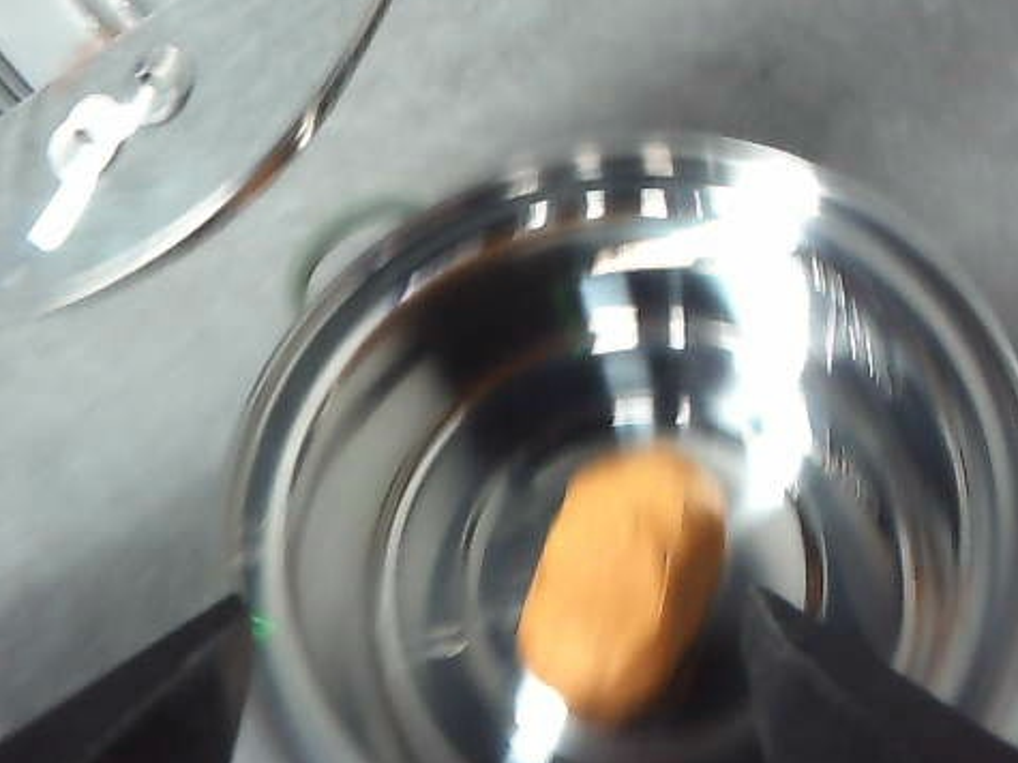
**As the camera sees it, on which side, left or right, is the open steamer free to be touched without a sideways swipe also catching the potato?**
left

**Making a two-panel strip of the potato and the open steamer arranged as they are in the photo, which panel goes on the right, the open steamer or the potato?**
the potato

